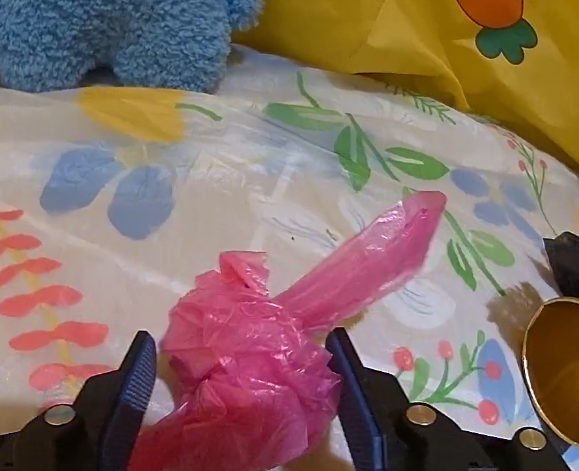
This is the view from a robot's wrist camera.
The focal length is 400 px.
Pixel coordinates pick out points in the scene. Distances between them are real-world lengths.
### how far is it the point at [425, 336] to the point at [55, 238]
6.8 inches

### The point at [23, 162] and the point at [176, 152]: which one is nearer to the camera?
the point at [23, 162]

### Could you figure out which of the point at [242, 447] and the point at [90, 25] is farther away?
the point at [90, 25]

